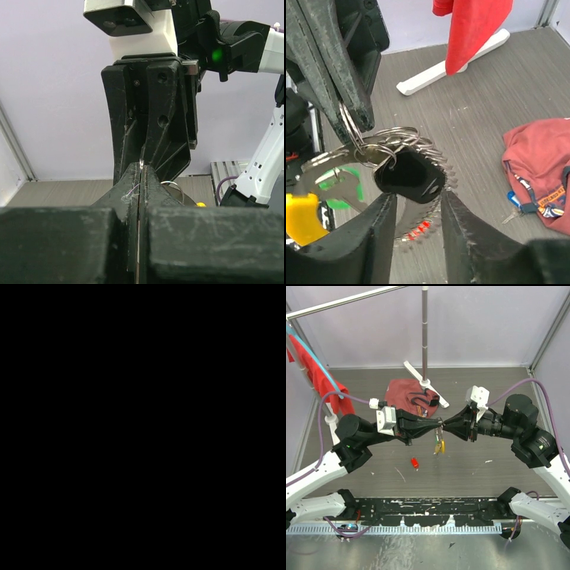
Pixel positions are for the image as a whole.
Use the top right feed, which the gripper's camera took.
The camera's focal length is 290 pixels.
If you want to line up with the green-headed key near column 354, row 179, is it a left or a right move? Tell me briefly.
That's left.

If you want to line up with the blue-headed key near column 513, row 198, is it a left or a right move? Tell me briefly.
That's right.

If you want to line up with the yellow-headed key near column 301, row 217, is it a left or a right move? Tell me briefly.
That's left.

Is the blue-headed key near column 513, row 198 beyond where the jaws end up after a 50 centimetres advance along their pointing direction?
No.

